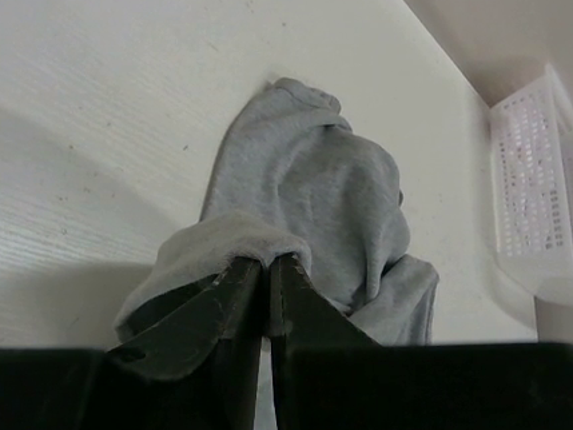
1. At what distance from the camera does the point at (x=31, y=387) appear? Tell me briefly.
From the lens, the point at (x=31, y=387) is about 3.3 cm away.
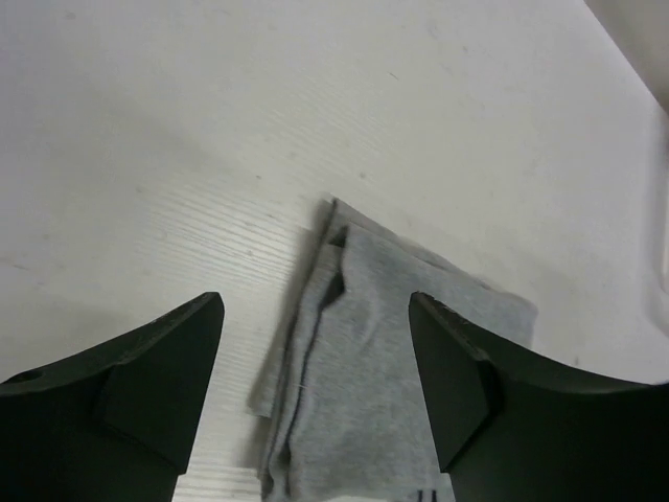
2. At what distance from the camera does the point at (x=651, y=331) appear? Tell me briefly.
From the lens, the point at (x=651, y=331) is about 55.2 cm away.
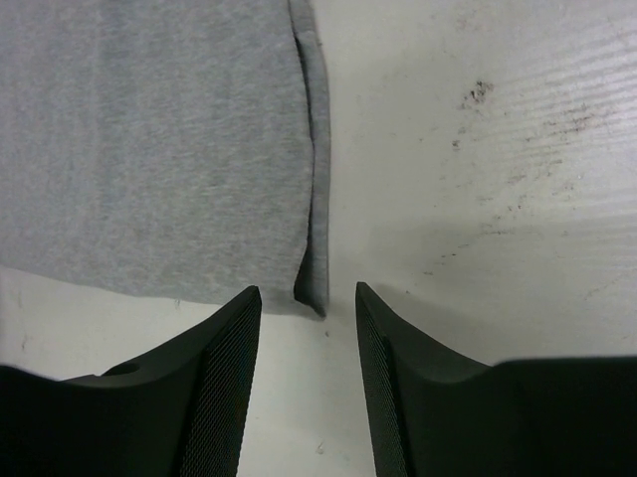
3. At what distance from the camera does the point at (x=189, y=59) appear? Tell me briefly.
From the lens, the point at (x=189, y=59) is about 21.2 cm away.
